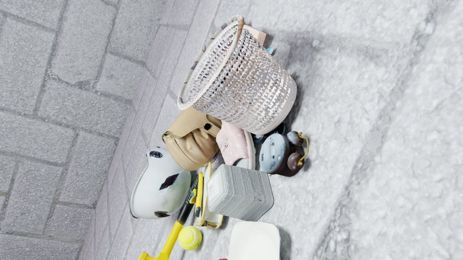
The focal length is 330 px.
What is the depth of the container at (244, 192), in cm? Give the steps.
Edge pixels: (207, 192), (272, 192)
Physical size parallel to the image plane ≈ 13.9 cm
Size in pixels = 272 - 207 = 65 px
Depth = focal length × physical size / size in pixels = 330 × 13.9 / 65 = 70.6 cm
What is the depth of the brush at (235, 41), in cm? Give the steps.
Edge pixels: (243, 18), (225, 64)
Physical size parallel to the image plane ≈ 15.3 cm
Size in pixels = √((243 - 225)² + (64 - 18)²) = 49 px
Depth = focal length × physical size / size in pixels = 330 × 15.3 / 49 = 103.0 cm
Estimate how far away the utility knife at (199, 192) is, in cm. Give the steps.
Edge pixels: (202, 171), (197, 217)
Physical size parallel to the image plane ≈ 12.2 cm
Size in pixels = √((202 - 197)² + (217 - 171)²) = 46 px
Depth = focal length × physical size / size in pixels = 330 × 12.2 / 46 = 87.5 cm
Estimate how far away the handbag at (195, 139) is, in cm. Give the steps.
Edge pixels: (220, 120), (181, 167)
Physical size parallel to the image plane ≈ 17.0 cm
Size in pixels = √((220 - 181)² + (167 - 120)²) = 61 px
Depth = focal length × physical size / size in pixels = 330 × 17.0 / 61 = 92.0 cm
